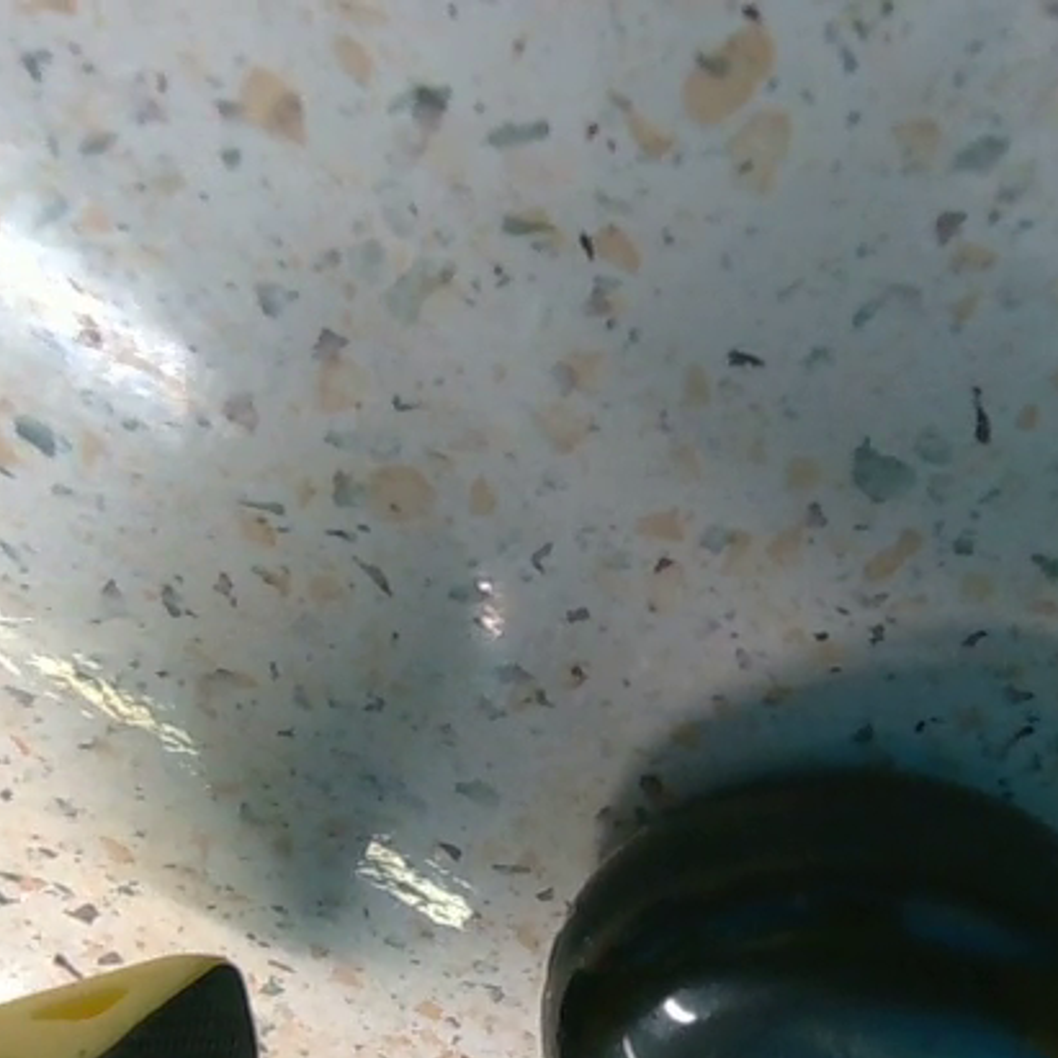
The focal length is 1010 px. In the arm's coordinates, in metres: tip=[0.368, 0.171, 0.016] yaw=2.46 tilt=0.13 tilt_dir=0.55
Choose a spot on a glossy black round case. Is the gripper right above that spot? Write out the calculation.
Glossy black round case: pixel (853, 1005)
Spot straight below the gripper: (677, 1002)
Error right in the image ≈ 0.013 m
Error up in the image ≈ 0.020 m
Image right, in the arm's axes = (cos(yaw), sin(yaw)) = (cos(2.46), sin(2.46)) = (-0.777, 0.630)
Image up, in the arm's axes = (-sin(yaw), cos(yaw)) = (-0.630, -0.777)
Move = error right × image right + error up × image up = 0.013 × (-0.777, 0.630) + 0.020 × (-0.630, -0.777) = (-0.023, -0.007) m
Target = tip + move = (0.368, 0.171) + (-0.023, -0.007) = (0.345, 0.164) m
Distance to move = √((-0.023)² + (-0.007)²) = 0.024 m
Lined up (within 0.02 m)? 0.024 ≥ 0.02, so no
